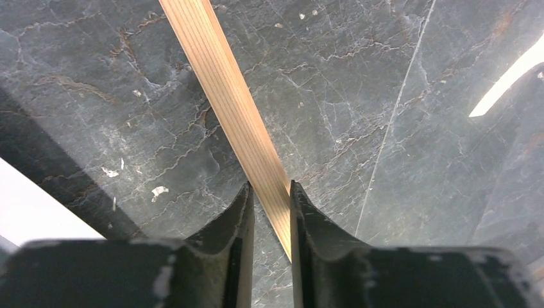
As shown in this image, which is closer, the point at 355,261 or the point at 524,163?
the point at 355,261

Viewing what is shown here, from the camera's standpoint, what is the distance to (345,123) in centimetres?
16.6

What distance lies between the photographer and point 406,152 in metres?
0.18

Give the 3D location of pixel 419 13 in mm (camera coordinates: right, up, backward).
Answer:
(82, 81, -158)

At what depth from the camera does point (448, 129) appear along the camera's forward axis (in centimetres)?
18.8

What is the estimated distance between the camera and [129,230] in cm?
15.0

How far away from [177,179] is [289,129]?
6.7 cm

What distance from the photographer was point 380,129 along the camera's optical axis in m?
0.17

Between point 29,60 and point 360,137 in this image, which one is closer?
point 29,60

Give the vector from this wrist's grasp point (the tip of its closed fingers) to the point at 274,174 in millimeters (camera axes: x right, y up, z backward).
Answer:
(1, 9, 11)

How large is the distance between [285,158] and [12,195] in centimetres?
13.2

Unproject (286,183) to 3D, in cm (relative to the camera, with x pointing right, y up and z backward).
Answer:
(0.5, -1.4, -14.3)

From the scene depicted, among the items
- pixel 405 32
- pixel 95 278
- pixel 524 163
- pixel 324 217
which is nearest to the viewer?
pixel 95 278

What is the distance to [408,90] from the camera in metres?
0.17

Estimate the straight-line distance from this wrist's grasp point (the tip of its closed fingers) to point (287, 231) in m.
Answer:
0.02

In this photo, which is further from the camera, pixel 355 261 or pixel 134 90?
pixel 134 90

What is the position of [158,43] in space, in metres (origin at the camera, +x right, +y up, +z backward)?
(-0.054, 0.052, -0.128)

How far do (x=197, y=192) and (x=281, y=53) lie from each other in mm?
87

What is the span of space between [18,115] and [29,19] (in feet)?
0.14

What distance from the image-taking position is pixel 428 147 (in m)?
0.19

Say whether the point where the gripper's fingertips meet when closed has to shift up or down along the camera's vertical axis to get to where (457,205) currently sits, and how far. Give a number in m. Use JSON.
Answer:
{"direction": "down", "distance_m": 0.020}

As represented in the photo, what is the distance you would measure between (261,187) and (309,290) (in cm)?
7.9

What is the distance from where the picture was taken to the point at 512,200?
9.03 inches

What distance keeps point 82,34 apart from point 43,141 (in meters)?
0.05

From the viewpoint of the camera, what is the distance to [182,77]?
0.14 m

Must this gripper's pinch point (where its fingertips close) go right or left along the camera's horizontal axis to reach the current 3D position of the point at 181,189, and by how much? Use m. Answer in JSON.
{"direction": "left", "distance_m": 0.049}

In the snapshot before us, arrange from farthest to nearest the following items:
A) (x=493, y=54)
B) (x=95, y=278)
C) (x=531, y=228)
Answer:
(x=531, y=228), (x=493, y=54), (x=95, y=278)
